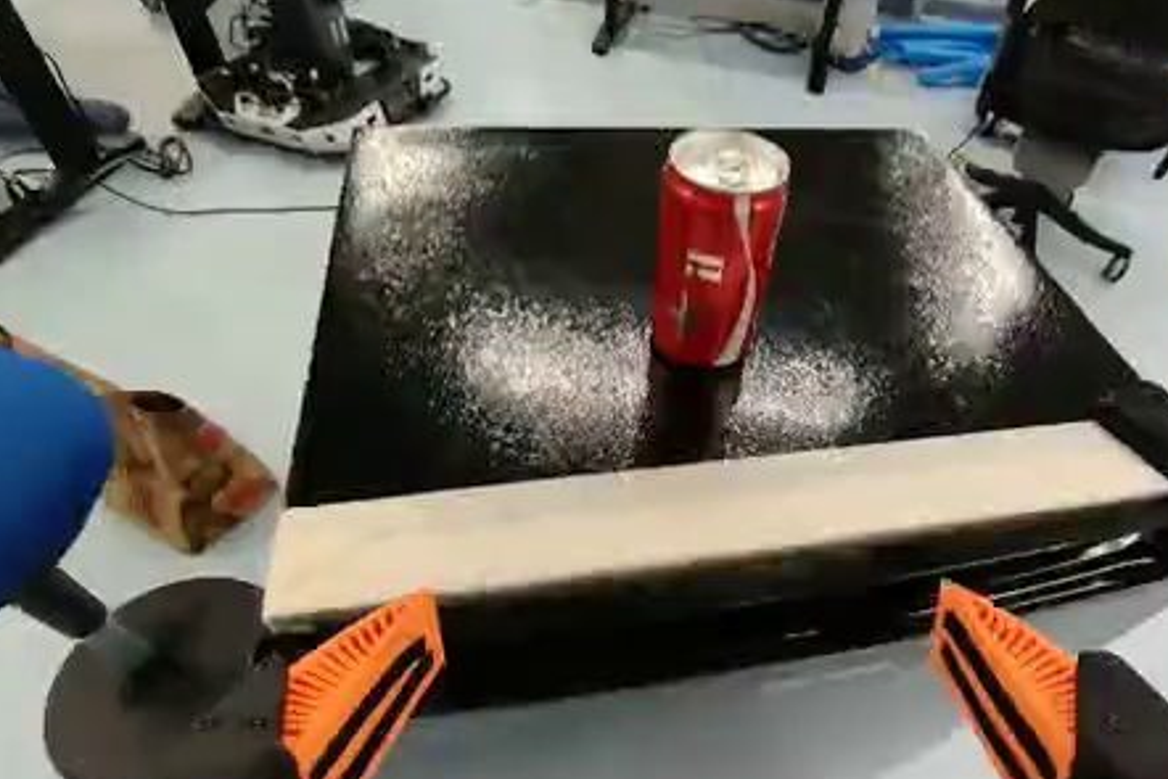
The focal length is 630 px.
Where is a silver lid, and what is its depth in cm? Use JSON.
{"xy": [735, 162], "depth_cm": 27.9}
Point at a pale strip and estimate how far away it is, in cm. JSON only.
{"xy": [511, 537], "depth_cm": 27.1}
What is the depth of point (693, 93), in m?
2.36
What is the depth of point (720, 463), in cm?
31.0
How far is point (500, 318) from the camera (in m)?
0.36
